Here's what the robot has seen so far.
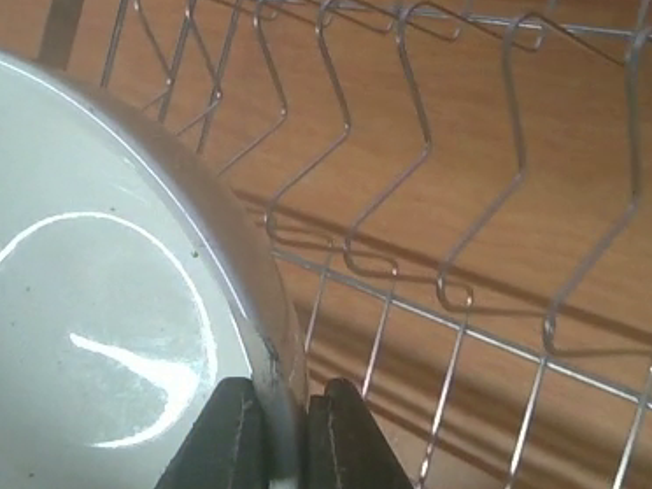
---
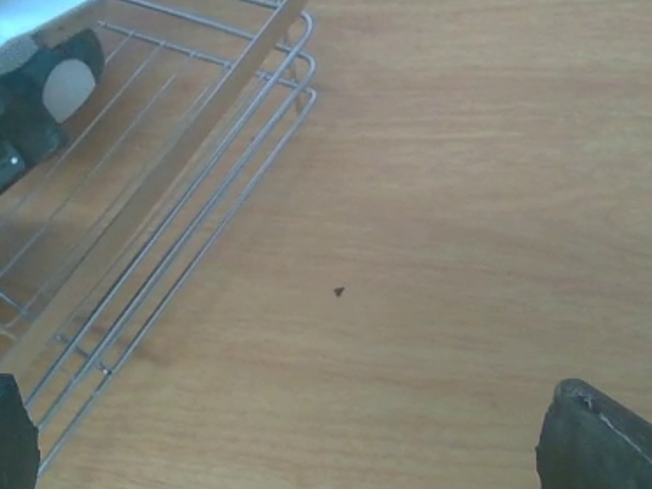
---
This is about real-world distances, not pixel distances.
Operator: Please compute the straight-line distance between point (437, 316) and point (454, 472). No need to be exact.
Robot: around 72 mm
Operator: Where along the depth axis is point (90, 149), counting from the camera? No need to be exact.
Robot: around 450 mm
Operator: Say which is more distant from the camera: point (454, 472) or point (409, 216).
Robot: point (409, 216)
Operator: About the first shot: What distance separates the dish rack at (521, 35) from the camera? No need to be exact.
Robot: around 266 mm
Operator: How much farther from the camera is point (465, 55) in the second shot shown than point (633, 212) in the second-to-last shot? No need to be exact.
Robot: 182 mm
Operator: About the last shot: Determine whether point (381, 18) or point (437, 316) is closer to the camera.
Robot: point (437, 316)
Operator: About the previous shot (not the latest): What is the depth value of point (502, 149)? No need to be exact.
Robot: around 270 mm
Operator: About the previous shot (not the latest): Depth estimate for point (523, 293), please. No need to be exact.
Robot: around 265 mm
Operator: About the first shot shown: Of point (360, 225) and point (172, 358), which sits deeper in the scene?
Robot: point (360, 225)
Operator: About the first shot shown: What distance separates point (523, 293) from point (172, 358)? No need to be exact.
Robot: around 159 mm
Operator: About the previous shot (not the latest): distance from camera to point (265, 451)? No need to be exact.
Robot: around 83 mm
